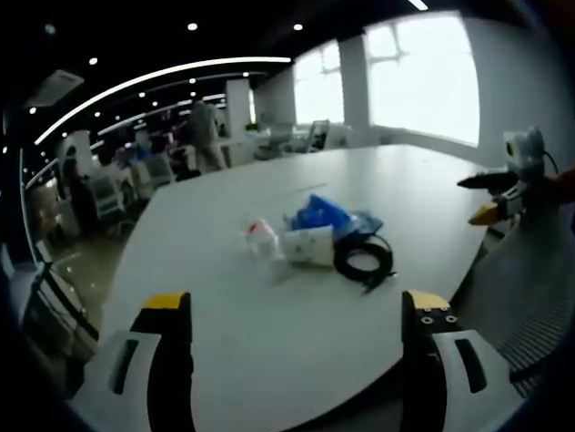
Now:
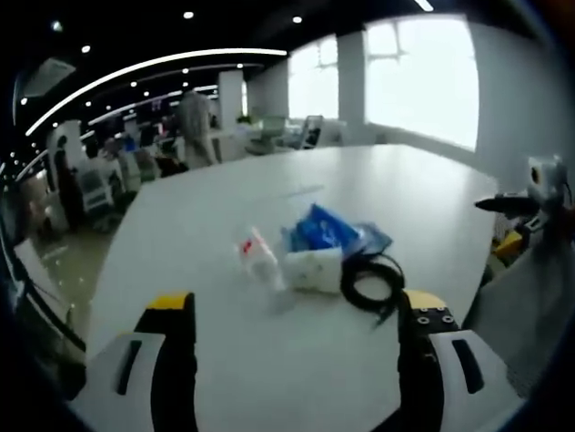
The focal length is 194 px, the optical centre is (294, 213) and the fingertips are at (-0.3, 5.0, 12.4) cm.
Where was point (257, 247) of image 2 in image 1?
[261, 229]
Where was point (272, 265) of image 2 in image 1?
[273, 242]
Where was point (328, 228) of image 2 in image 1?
[325, 214]
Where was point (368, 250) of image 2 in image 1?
[361, 232]
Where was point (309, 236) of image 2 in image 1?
[308, 221]
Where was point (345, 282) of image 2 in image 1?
[338, 258]
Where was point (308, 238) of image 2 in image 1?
[307, 222]
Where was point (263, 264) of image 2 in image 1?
[265, 243]
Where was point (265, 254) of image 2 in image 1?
[267, 234]
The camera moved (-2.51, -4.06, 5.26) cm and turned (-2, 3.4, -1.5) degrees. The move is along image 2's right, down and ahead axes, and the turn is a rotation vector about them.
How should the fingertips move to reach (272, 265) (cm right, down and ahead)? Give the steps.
Match in image 1: (273, 242)
Lens distortion: small
With the camera's turn undone = (273, 242) rotated by (2, -3.4, 1.5) degrees = (261, 235)
Shift in y = 235 − 265 = -30 px
Pixels from centre = 235 − 213 = 22 px
Depth = (focal length × move down − pixels from centre × move ahead) / shift = (194 × (-4.06) − 22 × 5.26) / (-30) = (-787.64 − 115.72) / (-30) = -903.36 / (-30) = 30.1 cm
Right of the camera ≈ -3.5 cm
Down from the camera ≈ 8.4 cm
Offset = (right, down, depth) − fingertips = (-3.5, 8.4, 30.1) − (-0.3, 5.0, 12.4) = (-3.2, 3.4, 17.7) cm
Between the fingers? no
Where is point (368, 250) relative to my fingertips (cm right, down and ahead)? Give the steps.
Match in image 1: (361, 232)
Lens distortion: small
With the camera's turn undone = (361, 232) rotated by (2, -3.4, 1.5) degrees = (348, 226)
Shift in y = 226 − 250 = -24 px
Pixels from centre = 226 − 213 = 13 px
Depth = (focal length × move down − pixels from centre × move ahead) / shift = (194 × (-4.06) − 13 × 5.26) / (-24) = (-787.64 − 68.38) / (-24) = -856.02 / (-24) = 35.7 cm
Right of the camera ≈ 14.8 cm
Down from the camera ≈ 7.3 cm
Offset = (right, down, depth) − fingertips = (14.8, 7.3, 35.7) − (-0.3, 5.0, 12.4) = (15.1, 2.3, 23.3) cm
Between the fingers? no
